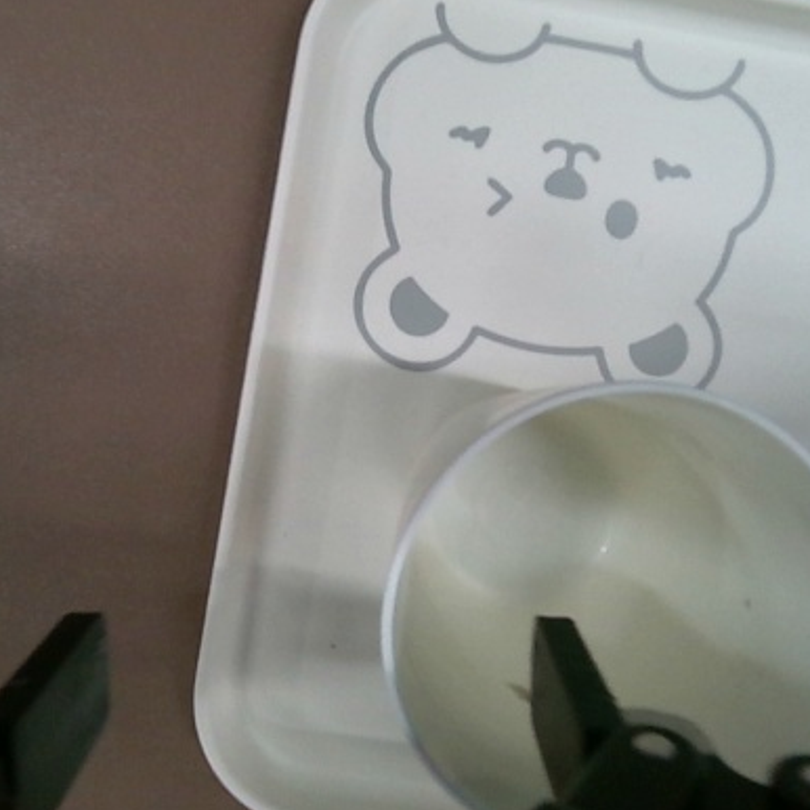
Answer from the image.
Operator: how far forward along the tool axis is the tray at 322,164 relative to the finger tips
a. 2.5cm
b. 4.6cm
Robot: b.
